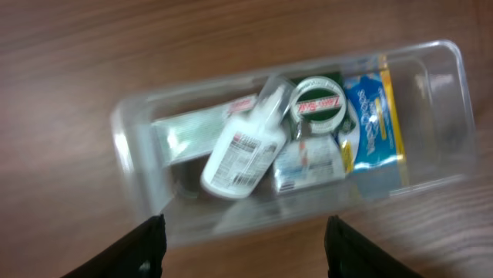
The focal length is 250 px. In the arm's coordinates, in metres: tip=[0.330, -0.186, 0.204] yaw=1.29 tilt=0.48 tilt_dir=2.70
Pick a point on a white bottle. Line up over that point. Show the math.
White bottle: at (252, 138)
Spot straight below the gripper: (233, 174)
Error right in the picture ≈ 0.019 m
Error up in the picture ≈ 0.038 m
Picture right, in the arm's axes = (cos(yaw), sin(yaw)) = (cos(1.29), sin(1.29)) = (0.277, 0.961)
Picture up, in the arm's axes = (-sin(yaw), cos(yaw)) = (-0.961, 0.277)
Move = error right * picture right + error up * picture up = 0.019 * (0.277, 0.961) + 0.038 * (-0.961, 0.277) = (-0.031, 0.029) m
Goal = tip + move = (0.330, -0.186) + (-0.031, 0.029) = (0.299, -0.157) m
Length of the move = sqrt((-0.031)^2 + 0.029^2) = 0.042 m
Lined up before moving (within 0.02 m)? 0.042 >= 0.02, so no
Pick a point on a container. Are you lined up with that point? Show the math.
Container: at (204, 217)
Spot straight below the gripper: (233, 174)
Error right in the picture ≈ -0.035 m
Error up in the picture ≈ -0.059 m
Picture right, in the arm's axes = (cos(yaw), sin(yaw)) = (cos(1.29), sin(1.29)) = (0.277, 0.961)
Picture up, in the arm's axes = (-sin(yaw), cos(yaw)) = (-0.961, 0.277)
Move = error right * picture right + error up * picture up = -0.035 * (0.277, 0.961) + (-0.059) * (-0.961, 0.277) = (0.047, -0.050) m
Goal = tip + move = (0.330, -0.186) + (0.047, -0.050) = (0.377, -0.236) m
Length of the move = sqrt(0.047^2 + (-0.050)^2) = 0.069 m
Lined up (within 0.02 m)? 0.069 >= 0.02, so no
